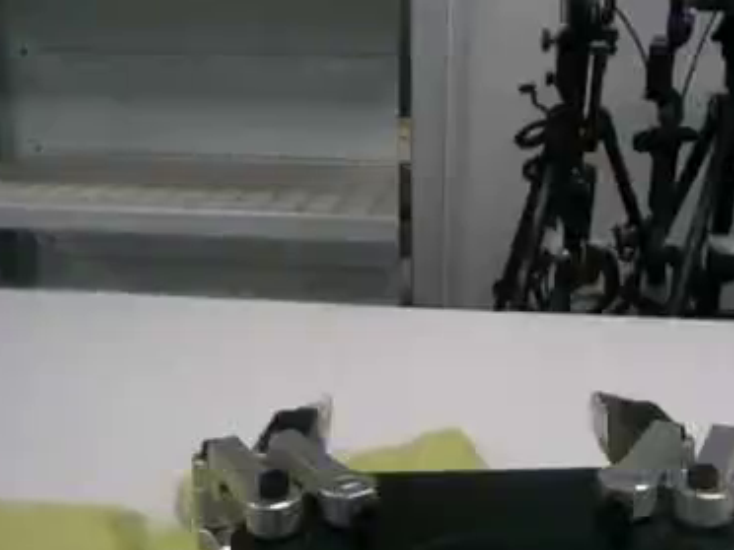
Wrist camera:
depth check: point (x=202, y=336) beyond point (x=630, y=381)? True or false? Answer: true
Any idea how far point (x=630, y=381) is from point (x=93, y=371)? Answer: 360mm
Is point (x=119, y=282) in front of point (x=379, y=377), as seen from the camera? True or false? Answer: false
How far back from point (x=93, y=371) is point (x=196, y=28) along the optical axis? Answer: 842mm
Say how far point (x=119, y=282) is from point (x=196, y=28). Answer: 559mm
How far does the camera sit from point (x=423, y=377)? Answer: 436mm
